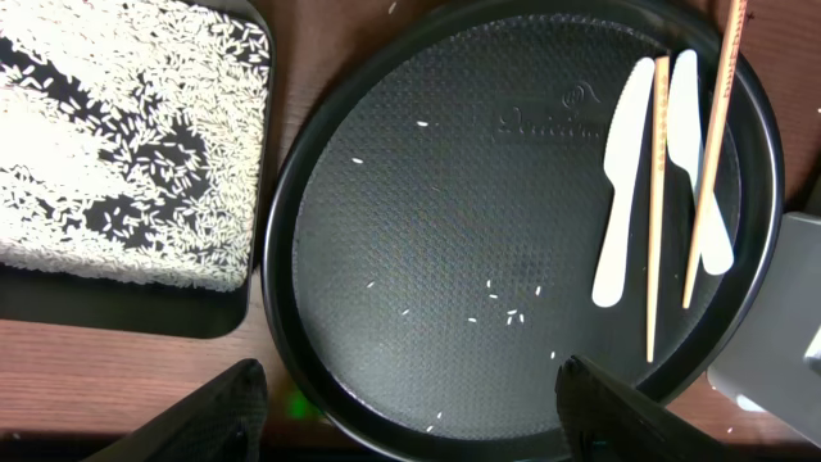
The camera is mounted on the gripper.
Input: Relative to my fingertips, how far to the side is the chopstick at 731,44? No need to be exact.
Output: Right by 18 centimeters
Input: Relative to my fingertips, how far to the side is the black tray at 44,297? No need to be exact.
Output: Left by 21 centimeters
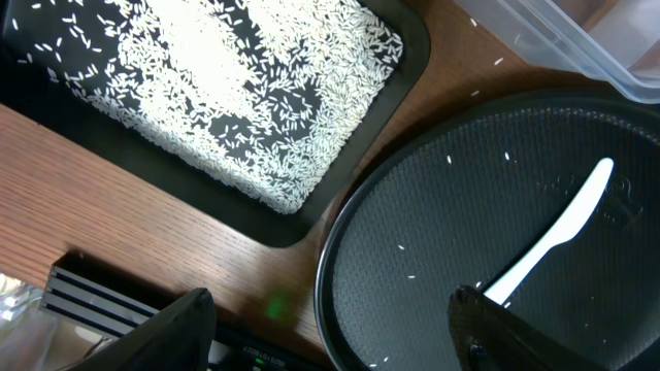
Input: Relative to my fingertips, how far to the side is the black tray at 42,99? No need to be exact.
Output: Left by 21 centimeters
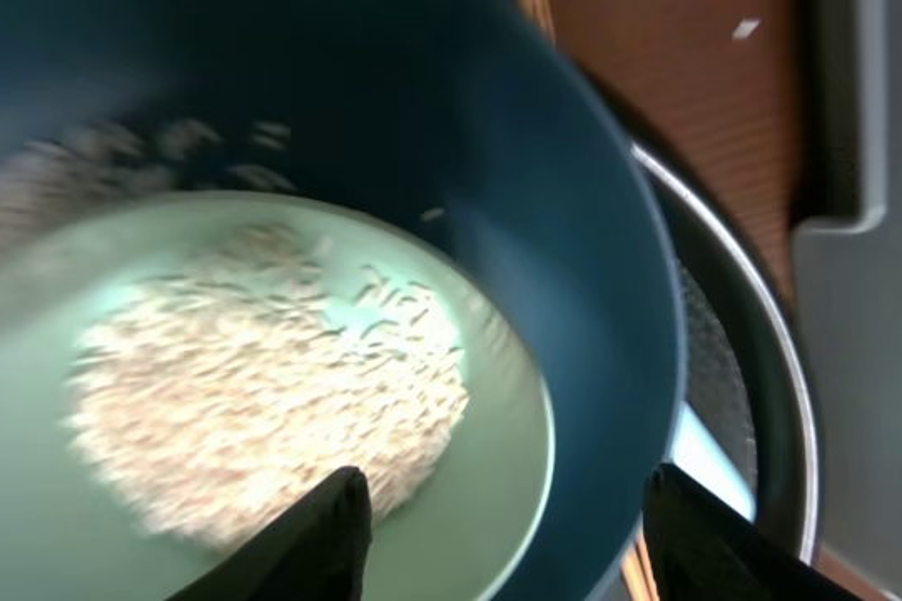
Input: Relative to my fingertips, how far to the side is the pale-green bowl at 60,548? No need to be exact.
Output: Left by 11 centimeters
